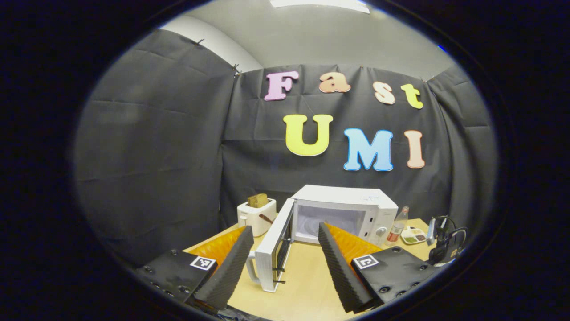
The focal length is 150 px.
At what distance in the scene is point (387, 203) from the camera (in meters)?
0.423

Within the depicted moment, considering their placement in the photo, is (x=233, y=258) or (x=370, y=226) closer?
(x=233, y=258)

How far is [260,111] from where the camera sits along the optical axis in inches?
43.35

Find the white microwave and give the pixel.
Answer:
[352,209]

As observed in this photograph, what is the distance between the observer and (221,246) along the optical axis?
9.2 centimetres

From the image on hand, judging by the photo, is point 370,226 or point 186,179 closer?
point 370,226

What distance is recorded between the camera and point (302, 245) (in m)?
0.567

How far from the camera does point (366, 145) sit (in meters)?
0.864

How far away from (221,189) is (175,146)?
56.8 centimetres

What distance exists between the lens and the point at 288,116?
3.391 feet

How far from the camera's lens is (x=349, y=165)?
895 mm

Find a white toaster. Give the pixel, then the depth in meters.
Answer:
[256,216], 0.618 meters

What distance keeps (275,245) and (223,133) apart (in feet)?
3.646

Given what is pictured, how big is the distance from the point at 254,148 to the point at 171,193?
0.713m

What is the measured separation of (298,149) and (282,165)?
0.558 ft

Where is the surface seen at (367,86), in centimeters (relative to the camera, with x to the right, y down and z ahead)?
(67.1, -70.8, 85.2)

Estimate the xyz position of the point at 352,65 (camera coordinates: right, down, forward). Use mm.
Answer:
(605, -990, 879)

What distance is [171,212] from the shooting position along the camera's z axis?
0.624 meters

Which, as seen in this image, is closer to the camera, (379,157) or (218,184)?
(379,157)
